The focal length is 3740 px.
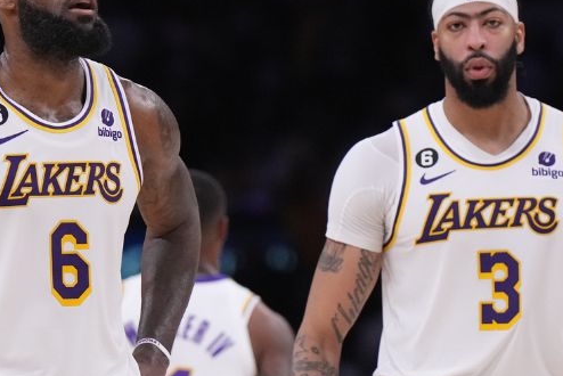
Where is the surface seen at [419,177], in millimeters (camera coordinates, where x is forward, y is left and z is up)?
(10871, -403, 31)

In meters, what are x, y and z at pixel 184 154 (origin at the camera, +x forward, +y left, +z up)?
(30.17, 0.79, 0.27)

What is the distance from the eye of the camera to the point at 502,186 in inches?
424

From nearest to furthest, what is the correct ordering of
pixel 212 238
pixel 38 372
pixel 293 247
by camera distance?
pixel 38 372 < pixel 212 238 < pixel 293 247

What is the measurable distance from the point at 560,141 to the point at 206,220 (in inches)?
109

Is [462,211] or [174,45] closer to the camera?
[462,211]

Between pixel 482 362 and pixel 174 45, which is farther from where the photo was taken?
pixel 174 45

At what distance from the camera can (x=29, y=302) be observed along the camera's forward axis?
9697mm

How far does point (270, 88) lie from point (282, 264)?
441 cm

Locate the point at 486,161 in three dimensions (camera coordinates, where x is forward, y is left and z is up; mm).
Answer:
(10889, -596, 78)

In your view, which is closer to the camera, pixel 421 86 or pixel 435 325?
pixel 435 325

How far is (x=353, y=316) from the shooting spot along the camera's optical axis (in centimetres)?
1103

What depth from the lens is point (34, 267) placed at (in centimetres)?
971

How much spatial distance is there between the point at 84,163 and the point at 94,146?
0.33 ft

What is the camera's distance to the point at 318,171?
28.7 m

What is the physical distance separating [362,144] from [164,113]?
2.30ft

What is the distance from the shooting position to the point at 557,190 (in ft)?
35.4

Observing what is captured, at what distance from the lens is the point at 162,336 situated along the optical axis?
10.7m

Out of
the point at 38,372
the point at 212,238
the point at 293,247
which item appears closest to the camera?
the point at 38,372

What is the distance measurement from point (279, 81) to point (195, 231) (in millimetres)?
20022

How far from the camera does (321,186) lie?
93.6ft

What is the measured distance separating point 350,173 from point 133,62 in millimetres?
20520

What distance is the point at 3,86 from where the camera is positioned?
9.98 meters
